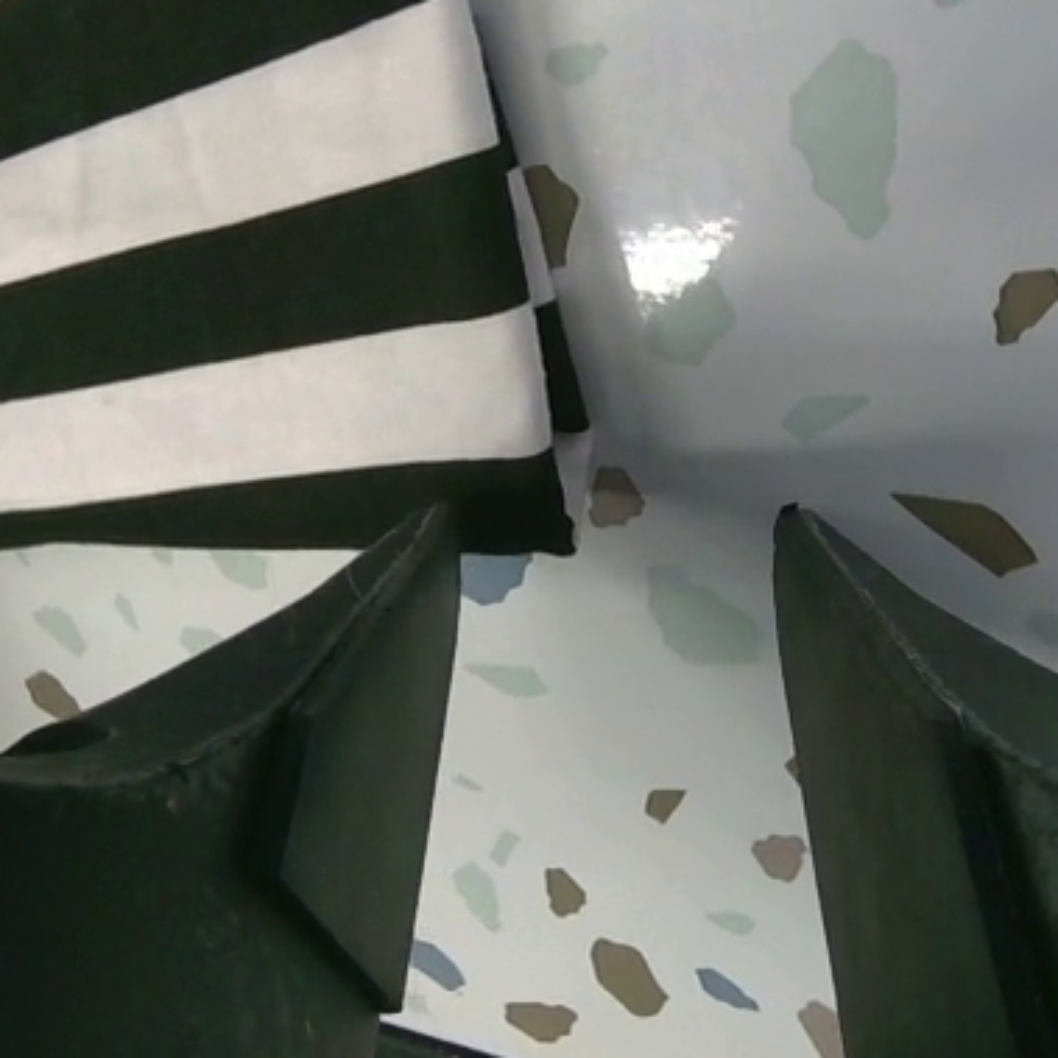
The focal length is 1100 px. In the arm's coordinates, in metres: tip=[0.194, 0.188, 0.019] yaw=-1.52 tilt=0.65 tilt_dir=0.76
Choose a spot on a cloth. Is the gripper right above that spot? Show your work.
Cloth: at (121, 233)
Going straight down, the gripper lands at: (654, 499)
Offset right in the picture ≈ -0.082 m
Offset up in the picture ≈ 0.034 m
Picture right, in the arm's axes = (cos(yaw), sin(yaw)) = (cos(-1.52), sin(-1.52)) = (0.051, -0.999)
Picture up, in the arm's axes = (-sin(yaw), cos(yaw)) = (0.999, 0.051)
Move = offset right * picture right + offset up * picture up = -0.082 * (0.051, -0.999) + 0.034 * (0.999, 0.051) = (0.030, 0.084) m
Goal = tip + move = (0.194, 0.188) + (0.030, 0.084) = (0.224, 0.272) m
Length of the move = sqrt(0.030^2 + 0.084^2) = 0.089 m
Lined up (within 0.02 m)? 0.089 >= 0.02, so no
